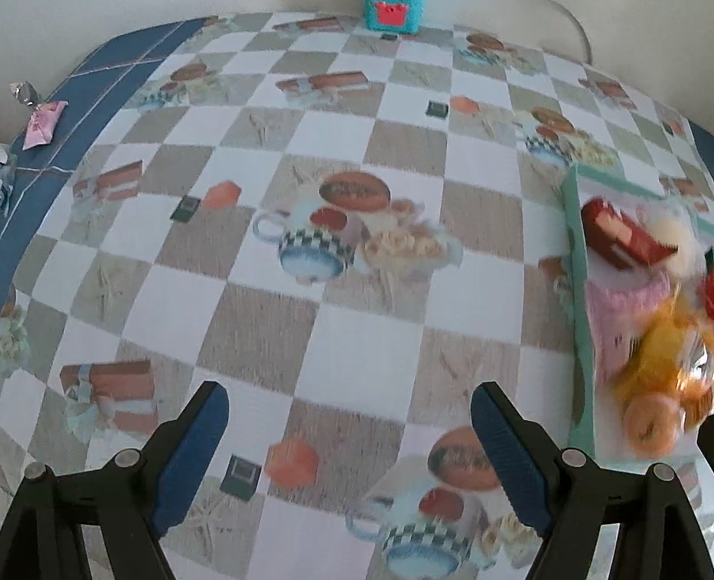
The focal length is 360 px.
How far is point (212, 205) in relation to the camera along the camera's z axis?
0.829ft

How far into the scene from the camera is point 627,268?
21.7cm

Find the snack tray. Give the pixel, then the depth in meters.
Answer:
(577, 299), 0.213 meters

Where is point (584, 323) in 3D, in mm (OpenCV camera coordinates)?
(146, 21, 194)

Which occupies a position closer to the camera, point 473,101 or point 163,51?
point 473,101

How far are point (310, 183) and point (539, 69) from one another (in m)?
0.357

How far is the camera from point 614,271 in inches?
8.96

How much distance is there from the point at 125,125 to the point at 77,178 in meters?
0.082

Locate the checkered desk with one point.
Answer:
(292, 334)

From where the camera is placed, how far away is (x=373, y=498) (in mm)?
172

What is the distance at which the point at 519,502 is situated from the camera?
70mm

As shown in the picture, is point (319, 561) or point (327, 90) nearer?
point (319, 561)

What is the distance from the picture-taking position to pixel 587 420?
16.4 centimetres

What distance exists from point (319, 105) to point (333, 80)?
0.046 m

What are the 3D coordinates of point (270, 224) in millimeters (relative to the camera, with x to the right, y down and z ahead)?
(-62, -47, 244)

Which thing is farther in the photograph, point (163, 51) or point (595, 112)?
point (163, 51)

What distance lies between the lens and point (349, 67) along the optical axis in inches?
13.06

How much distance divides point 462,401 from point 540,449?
12.6 cm

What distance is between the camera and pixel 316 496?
172 millimetres
